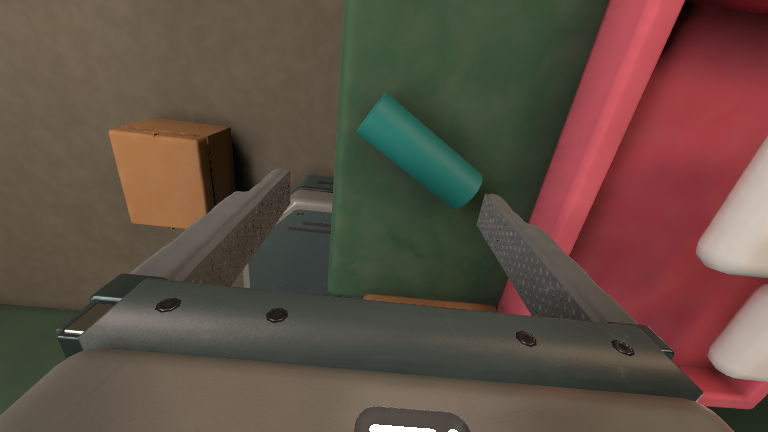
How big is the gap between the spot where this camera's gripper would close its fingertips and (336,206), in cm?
17.2

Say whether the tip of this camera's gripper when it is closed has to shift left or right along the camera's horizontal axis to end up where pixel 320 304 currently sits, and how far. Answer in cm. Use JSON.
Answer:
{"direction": "left", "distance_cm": 1.7}

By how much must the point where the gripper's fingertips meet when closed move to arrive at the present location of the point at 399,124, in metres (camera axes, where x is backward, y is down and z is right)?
(-0.076, -0.073, 0.012)

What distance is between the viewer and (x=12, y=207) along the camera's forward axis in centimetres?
113.9

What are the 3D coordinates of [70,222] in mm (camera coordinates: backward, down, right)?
(-1169, 25, -1189)

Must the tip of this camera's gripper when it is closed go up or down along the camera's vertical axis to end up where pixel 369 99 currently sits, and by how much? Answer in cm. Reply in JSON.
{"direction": "up", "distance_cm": 10.8}

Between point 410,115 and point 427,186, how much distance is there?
7.3 centimetres

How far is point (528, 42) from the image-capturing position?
0.973 ft

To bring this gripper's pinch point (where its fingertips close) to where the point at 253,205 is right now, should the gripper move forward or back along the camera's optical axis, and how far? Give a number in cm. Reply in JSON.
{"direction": "back", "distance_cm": 6.2}

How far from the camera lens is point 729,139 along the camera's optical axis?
327 millimetres

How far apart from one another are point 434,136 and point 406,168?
0.135ft

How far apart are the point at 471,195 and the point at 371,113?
0.419ft

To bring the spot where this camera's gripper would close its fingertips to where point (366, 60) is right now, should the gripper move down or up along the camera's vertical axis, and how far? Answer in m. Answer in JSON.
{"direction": "up", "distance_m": 0.140}

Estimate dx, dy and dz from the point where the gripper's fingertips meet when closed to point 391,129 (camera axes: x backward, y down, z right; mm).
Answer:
(-76, -68, 5)

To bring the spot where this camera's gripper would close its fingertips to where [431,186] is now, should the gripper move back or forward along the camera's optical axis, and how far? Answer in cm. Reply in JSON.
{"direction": "forward", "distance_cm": 10.7}

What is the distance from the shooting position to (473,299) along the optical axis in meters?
0.43

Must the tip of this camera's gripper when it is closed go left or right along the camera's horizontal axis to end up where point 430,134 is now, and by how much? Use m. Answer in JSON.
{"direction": "right", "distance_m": 0.043}

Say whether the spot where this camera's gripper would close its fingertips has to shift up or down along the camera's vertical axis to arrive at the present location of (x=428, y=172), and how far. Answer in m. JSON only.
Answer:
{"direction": "up", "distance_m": 0.031}

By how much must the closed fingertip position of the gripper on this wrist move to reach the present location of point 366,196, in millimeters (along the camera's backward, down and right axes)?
(-155, -11, -23)

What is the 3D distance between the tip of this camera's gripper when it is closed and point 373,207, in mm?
162
